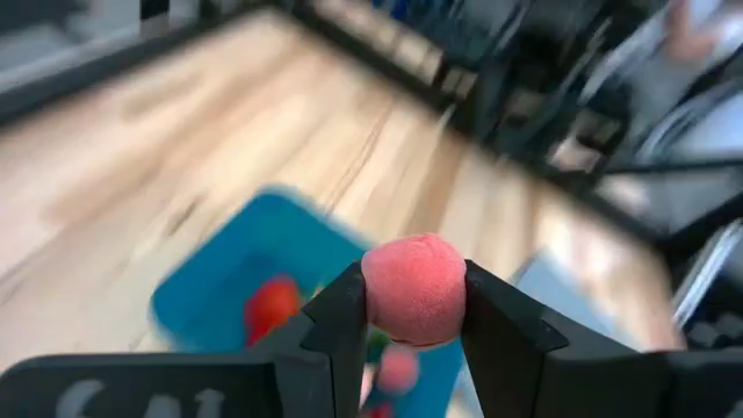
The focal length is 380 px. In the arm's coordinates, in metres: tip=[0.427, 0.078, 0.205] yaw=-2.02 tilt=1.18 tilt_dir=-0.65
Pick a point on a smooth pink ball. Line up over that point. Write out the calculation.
Smooth pink ball: at (413, 268)
Going straight down, the gripper lands at: (410, 278)
Error right in the image ≈ -0.007 m
Error up in the image ≈ -0.008 m (as if seen from straight overhead; perspective puts the point's pixel above the landing spot)
Image right, in the arm's axes = (cos(yaw), sin(yaw)) = (cos(-2.02), sin(-2.02)) = (-0.434, -0.901)
Image up, in the arm's axes = (-sin(yaw), cos(yaw)) = (0.901, -0.434)
Move = error right · image right + error up · image up = -0.007 · (-0.434, -0.901) + (-0.008) · (0.901, -0.434) = (-0.004, 0.010) m
Target = tip + move = (0.427, 0.078) + (-0.004, 0.010) = (0.423, 0.088) m
Length of the move = √((-0.004)² + 0.010²) = 0.011 m
Lined up before the move (within 0.02 m)? 0.011 < 0.02, so yes
